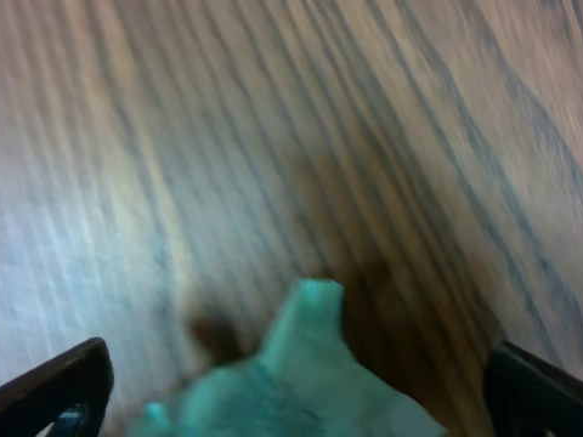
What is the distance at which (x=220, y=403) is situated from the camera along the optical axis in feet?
0.378

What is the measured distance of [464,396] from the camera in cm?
11.1

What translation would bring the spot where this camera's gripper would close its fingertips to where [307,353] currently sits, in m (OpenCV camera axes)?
(0.004, 0.004, 0.017)

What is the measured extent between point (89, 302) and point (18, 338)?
1.06 inches

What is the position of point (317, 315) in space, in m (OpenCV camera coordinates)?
(0.007, 0.028, 0.113)

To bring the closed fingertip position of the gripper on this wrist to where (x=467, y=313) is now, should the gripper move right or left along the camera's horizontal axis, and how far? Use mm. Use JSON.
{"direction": "right", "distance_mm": 49}

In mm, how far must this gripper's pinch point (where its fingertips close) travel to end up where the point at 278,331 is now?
20

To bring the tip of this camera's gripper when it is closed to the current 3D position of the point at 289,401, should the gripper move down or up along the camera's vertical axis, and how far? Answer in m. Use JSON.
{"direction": "down", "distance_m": 0.018}

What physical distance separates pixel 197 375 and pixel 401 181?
83 millimetres

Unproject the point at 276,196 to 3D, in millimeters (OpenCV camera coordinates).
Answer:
(-4, -7, 114)

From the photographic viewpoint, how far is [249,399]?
0.372 feet

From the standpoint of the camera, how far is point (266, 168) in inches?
4.50

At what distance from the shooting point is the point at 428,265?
4.36 inches

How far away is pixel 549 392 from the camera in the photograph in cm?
7.1

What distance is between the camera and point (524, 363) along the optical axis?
0.079 meters

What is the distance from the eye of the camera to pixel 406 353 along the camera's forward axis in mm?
112

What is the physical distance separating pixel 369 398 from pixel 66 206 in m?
0.107

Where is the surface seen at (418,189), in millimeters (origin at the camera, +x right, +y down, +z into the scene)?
(36, -8, 110)

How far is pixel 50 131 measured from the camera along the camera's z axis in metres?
0.120

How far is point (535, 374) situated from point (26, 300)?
13.9cm

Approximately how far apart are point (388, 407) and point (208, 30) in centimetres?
12.0

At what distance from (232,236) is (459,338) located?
0.071 m
